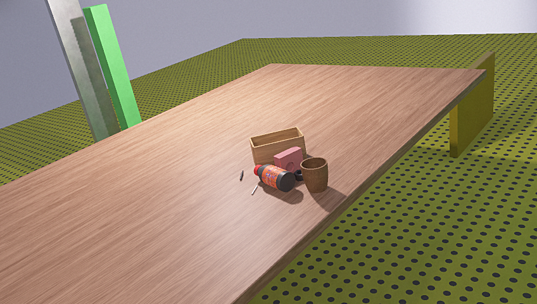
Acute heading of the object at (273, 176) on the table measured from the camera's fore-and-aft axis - 35°
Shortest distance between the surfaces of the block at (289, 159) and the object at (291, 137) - 0.012 metres
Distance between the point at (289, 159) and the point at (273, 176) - 0.091 metres
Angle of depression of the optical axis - 24°
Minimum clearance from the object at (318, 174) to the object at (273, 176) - 0.024 metres
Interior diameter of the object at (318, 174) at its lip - 0.058 metres
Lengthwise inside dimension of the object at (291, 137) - 0.134 metres
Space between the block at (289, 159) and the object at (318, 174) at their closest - 0.079 metres
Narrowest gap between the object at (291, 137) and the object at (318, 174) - 0.126 metres
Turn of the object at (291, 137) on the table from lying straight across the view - 11°
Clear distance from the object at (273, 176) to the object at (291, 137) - 0.027 metres
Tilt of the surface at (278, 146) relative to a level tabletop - 90°
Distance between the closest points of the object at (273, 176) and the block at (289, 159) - 0.008 metres
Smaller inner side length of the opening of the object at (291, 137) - 0.072 metres
